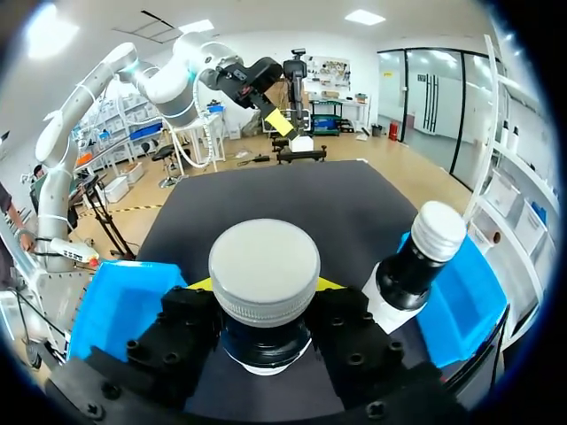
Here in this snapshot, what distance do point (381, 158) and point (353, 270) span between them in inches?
115.79

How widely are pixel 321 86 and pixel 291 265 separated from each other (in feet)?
15.192

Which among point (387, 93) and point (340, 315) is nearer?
point (340, 315)

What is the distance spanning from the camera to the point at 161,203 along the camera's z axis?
186.8 centimetres

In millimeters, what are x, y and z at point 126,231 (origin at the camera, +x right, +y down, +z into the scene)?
(-1523, 252, 1496)

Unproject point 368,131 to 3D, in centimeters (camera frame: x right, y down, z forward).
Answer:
(208.2, -166.6, 349.8)

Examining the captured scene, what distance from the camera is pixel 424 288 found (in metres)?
0.093

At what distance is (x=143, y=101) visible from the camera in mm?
2833

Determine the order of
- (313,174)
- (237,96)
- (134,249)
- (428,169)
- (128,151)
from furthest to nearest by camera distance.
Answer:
(128,151) → (428,169) → (134,249) → (313,174) → (237,96)

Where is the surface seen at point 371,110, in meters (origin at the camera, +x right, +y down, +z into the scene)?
(2.550, -2.519, 3.897)

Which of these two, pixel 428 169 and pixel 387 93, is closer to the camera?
pixel 428 169

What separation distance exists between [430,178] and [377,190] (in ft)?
8.629

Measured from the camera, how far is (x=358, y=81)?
11.369 feet

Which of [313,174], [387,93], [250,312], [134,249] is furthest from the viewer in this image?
[387,93]

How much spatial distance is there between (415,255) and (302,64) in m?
2.559

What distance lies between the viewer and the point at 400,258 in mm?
114

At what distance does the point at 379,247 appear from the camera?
0.314 meters

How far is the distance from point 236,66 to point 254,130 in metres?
3.731

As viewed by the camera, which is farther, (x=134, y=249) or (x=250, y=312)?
(x=134, y=249)

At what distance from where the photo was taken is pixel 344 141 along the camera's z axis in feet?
10.790

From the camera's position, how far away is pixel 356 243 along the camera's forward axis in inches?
12.88

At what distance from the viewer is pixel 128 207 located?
6.088 feet

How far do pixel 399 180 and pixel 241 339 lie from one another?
2.611m
